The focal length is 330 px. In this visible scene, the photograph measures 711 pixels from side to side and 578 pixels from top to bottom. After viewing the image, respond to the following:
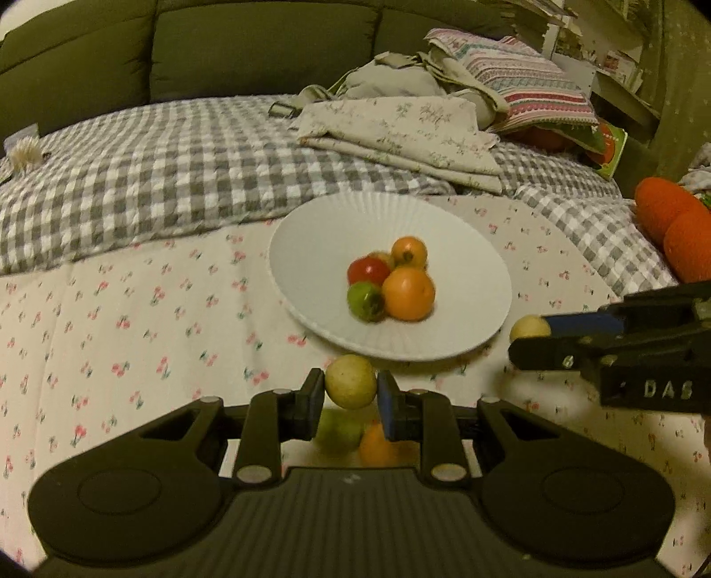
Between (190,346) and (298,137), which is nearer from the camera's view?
(190,346)

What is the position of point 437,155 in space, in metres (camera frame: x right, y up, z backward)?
(0.128, 0.213, -0.445)

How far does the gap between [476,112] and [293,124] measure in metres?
0.34

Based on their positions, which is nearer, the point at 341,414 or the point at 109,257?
the point at 341,414

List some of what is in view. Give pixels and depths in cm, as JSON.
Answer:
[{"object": "red fruit", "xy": [368, 270], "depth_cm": 26.8}, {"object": "striped pillow", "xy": [525, 85], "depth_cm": 49.7}, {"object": "green fruit", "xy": [340, 433], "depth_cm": 18.8}, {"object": "grey checked blanket", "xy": [177, 168], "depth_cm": 32.3}, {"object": "white ribbed plate", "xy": [310, 222], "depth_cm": 31.0}, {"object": "orange fruit", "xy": [378, 447], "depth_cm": 17.7}]

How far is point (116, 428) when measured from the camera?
0.589 ft

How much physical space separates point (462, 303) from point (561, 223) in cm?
25.0

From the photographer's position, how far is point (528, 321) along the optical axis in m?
0.17

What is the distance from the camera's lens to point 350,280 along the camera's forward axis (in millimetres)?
276

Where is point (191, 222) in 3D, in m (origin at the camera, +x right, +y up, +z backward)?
(-0.171, 0.083, -0.321)

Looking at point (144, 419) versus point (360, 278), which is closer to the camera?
point (144, 419)

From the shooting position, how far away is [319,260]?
294 mm

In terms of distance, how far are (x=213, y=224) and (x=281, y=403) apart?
276 mm

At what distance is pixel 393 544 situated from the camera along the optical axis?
0.04 m

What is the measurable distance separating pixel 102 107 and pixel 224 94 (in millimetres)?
322

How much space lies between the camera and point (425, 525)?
0.04 metres

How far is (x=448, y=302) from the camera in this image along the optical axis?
285 mm

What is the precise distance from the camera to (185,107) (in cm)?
55.0
